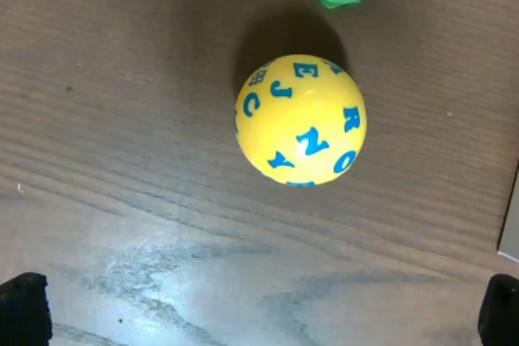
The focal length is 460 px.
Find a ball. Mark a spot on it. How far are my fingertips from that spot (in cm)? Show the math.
Where the fingertips would meet: pixel (254, 299), depth ≈ 9.5 cm
Ball: pixel (300, 117), depth ≈ 20.0 cm
Ahead = object depth − fingertip depth = 20.0 − 9.5 = 10.5 cm
Right of the fingertips ≈ 1.9 cm
Down from the fingertips ≈ -4.3 cm
Total distance = √(ahead² + right² + down²) = √(10.5² + 1.9² + (-4.3)²) = 11.5 cm
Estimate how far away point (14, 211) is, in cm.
25.3
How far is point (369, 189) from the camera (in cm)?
26.9
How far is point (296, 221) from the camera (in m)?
0.266
